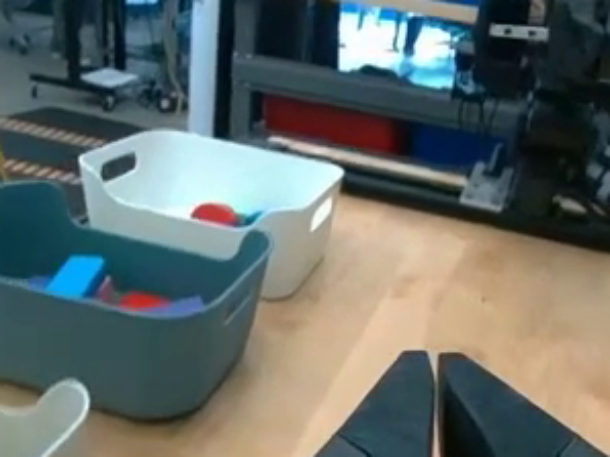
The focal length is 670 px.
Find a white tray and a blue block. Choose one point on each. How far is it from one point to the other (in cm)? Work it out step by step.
White tray: at (193, 169), depth ≈ 64.9 cm
Blue block: at (80, 277), depth ≈ 43.1 cm
Offset across the image ≈ 10.7 cm
Depth offset = 64.9 - 43.1 = 21.8 cm
Total distance = sqrt(offset across the image^2 + depth offset^2) = sqrt(10.7^2 + 21.8^2) = 24.3 cm
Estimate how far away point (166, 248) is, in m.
0.473
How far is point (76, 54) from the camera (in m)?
4.258
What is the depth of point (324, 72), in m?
2.645
